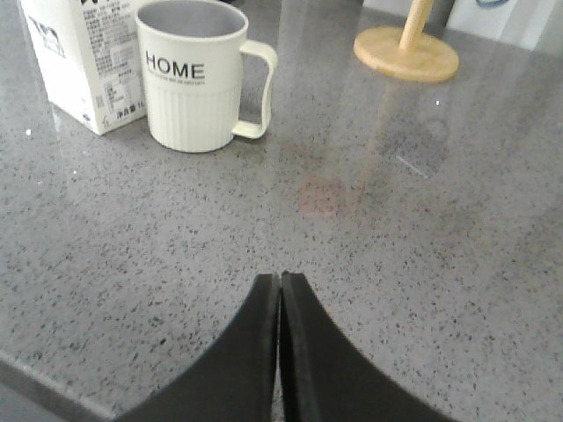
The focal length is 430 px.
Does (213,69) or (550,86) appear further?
(550,86)

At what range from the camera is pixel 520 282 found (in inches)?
11.64

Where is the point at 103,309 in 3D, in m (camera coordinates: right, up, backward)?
(-0.097, -0.060, -0.241)

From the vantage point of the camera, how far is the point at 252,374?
0.069 m

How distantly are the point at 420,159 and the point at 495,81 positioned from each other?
23.7cm

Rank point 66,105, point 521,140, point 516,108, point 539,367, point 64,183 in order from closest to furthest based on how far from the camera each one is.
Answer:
point 539,367, point 64,183, point 66,105, point 521,140, point 516,108

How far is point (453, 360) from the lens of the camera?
241 mm

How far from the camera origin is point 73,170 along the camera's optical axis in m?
0.324

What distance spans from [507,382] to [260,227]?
0.171 m

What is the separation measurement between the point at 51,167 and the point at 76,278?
11.0 centimetres

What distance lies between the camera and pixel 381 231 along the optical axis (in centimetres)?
31.6

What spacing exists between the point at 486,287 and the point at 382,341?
0.299ft

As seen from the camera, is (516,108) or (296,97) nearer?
(296,97)

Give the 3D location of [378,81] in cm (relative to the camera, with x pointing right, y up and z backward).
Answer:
(11.7, 14.0, -50.8)

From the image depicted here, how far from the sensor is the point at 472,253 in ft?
1.016

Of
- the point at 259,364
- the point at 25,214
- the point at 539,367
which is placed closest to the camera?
the point at 259,364

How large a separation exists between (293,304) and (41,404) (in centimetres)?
18.9

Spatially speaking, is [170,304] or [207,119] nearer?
[170,304]

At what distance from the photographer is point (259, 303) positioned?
0.094 meters

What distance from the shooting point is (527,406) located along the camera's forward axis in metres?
0.227

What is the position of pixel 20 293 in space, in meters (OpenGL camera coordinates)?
(-0.144, -0.052, -0.243)

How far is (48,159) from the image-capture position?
32.9cm

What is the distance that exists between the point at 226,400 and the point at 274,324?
0.028 meters
